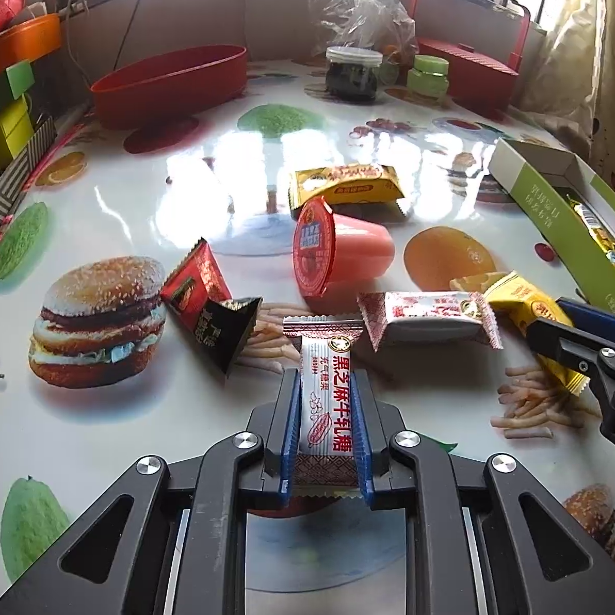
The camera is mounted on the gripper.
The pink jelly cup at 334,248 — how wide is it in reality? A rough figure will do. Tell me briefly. Approximately 5 cm.
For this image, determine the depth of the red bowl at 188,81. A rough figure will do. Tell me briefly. About 26 cm.
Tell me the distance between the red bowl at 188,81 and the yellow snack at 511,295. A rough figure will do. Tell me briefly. Just about 35 cm.
